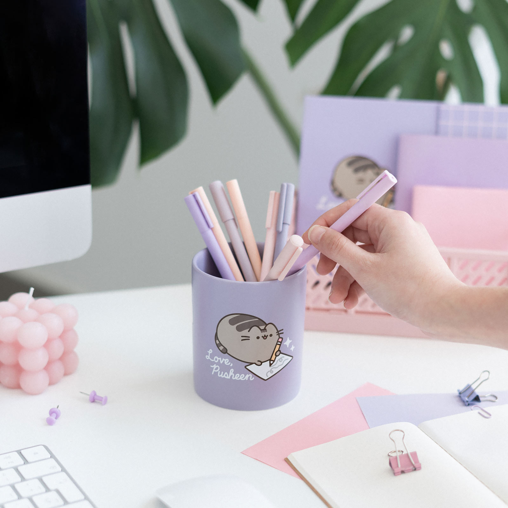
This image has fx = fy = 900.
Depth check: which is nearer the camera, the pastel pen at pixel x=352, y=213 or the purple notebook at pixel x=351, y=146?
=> the pastel pen
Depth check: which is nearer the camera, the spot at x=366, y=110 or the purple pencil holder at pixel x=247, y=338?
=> the purple pencil holder at pixel x=247, y=338
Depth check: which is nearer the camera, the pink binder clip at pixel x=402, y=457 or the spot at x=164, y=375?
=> the pink binder clip at pixel x=402, y=457
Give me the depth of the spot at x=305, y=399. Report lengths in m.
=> 0.686m
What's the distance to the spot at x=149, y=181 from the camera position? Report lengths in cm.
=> 101.6cm
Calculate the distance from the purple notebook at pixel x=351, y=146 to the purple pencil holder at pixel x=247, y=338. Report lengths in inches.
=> 10.0in
